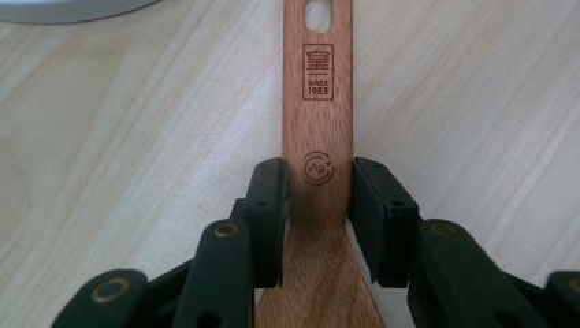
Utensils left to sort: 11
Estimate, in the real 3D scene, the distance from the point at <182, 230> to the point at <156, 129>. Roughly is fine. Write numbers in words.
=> four centimetres
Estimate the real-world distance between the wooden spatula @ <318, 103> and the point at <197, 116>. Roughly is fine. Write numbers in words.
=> five centimetres
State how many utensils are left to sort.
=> 11 utensils
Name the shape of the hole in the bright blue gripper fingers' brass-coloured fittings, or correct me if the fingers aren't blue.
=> The gripper fingers are black, not blue.
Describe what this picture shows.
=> A black two-fingered gripper is closed around the handle of a wooden utensil that lies over a pale wood-grain surface.
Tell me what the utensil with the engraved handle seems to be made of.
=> Wood
